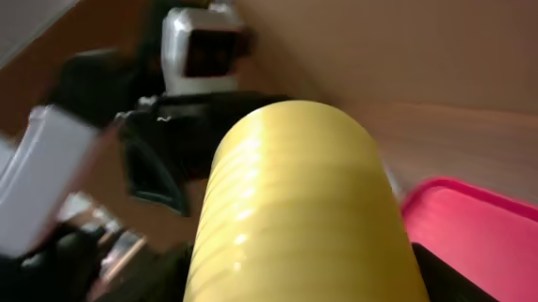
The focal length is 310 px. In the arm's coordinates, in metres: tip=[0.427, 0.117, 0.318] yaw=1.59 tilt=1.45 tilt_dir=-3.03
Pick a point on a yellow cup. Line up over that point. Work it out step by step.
Yellow cup: pixel (302, 252)
Going straight down, the gripper lands at: (298, 257)
Offset right in the picture ≈ 0.016 m
Offset up in the picture ≈ -0.016 m
Picture right, in the arm's axes = (cos(yaw), sin(yaw)) = (cos(1.59), sin(1.59)) = (-0.019, 1.000)
Picture up, in the arm's axes = (-sin(yaw), cos(yaw)) = (-1.000, -0.019)
Move = offset right × picture right + offset up × picture up = 0.016 × (-0.019, 1.000) + (-0.016) × (-1.000, -0.019) = (0.016, 0.016) m
Target = tip + move = (0.427, 0.117) + (0.016, 0.016) = (0.443, 0.133) m
Length of the move = √(0.016² + 0.016²) = 0.023 m
Lined up before the move (within 0.02 m)? 0.023 ≥ 0.02, so no
